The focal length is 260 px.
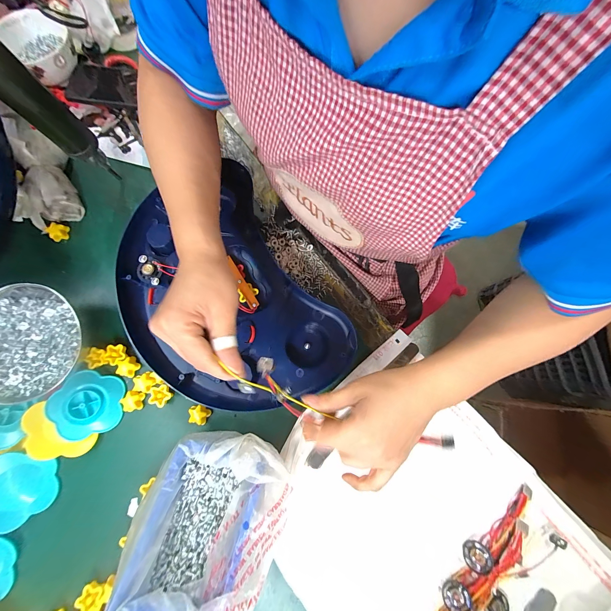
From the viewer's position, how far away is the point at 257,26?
17.7 cm

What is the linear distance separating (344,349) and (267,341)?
96 millimetres

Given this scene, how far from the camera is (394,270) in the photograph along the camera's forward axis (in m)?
0.382

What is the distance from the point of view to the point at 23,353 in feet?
0.994

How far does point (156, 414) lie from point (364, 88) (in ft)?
1.302

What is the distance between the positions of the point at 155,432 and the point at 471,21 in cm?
44.7

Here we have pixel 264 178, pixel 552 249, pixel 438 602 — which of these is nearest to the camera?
pixel 552 249

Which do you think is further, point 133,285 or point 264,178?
point 264,178

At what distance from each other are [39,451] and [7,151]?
36.0 cm

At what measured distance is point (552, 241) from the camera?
181 millimetres

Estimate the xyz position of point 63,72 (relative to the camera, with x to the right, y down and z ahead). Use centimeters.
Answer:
(-38.1, -36.8, 41.1)

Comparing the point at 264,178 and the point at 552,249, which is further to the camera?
the point at 264,178

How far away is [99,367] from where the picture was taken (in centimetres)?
33.3

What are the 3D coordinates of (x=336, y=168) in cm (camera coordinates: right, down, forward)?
(2.4, -10.8, 20.6)

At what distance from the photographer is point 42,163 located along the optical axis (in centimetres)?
37.7

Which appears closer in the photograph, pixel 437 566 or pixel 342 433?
pixel 342 433

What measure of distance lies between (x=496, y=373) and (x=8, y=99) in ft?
1.748

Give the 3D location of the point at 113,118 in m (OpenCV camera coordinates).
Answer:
(-0.317, -0.309, 0.431)

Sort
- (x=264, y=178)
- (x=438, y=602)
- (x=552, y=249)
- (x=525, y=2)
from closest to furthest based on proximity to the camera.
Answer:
1. (x=525, y=2)
2. (x=552, y=249)
3. (x=438, y=602)
4. (x=264, y=178)

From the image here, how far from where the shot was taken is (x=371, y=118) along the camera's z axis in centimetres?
16.4

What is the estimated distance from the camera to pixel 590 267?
0.174 m

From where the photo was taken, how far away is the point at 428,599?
29.2 centimetres
